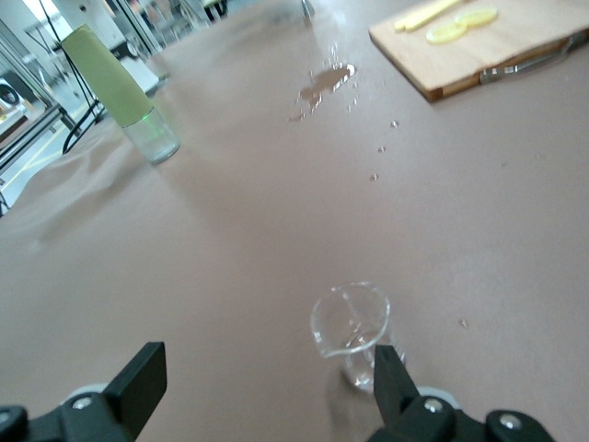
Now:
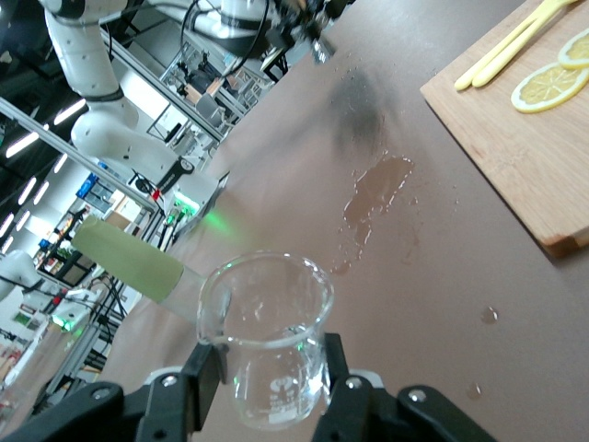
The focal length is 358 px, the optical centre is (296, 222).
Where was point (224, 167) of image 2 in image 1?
[161, 71]
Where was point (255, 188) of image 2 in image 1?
[206, 83]
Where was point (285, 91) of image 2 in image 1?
[237, 24]
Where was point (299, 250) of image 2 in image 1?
[258, 114]
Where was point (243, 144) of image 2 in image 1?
[186, 56]
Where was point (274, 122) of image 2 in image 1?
[225, 44]
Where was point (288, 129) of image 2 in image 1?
[242, 48]
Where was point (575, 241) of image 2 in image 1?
[442, 91]
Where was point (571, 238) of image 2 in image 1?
[441, 88]
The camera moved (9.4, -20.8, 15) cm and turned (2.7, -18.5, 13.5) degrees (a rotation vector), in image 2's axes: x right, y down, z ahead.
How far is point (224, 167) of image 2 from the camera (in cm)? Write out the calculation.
Match in image 1: (161, 71)
Lens distortion: small
Without the rotation = (161, 71) rotated by (-2.7, 18.5, -13.5) degrees = (257, 120)
Parallax in y = 120 - 167 = -47 px
Pixels from centre = 120 - 222 = -102 px
Depth = (focal length × move down - pixels from centre × move ahead) / parallax = (358 × (-20.8) - (-102) × 15) / (-47) = (-7446.4 - (-1530)) / (-47) = -5916.4 / (-47) = 125.9 cm
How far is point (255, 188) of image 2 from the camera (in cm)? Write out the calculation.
Match in image 1: (206, 83)
Lens distortion: small
Without the rotation = (206, 83) rotated by (-2.7, 18.5, -13.5) degrees = (297, 117)
Parallax in y = 117 - 188 = -71 px
Pixels from centre = 117 - 222 = -105 px
Depth = (focal length × move down - pixels from centre × move ahead) / parallax = (358 × (-20.8) - (-105) × 15) / (-71) = (-7446.4 - (-1575)) / (-71) = -5871.4 / (-71) = 82.7 cm
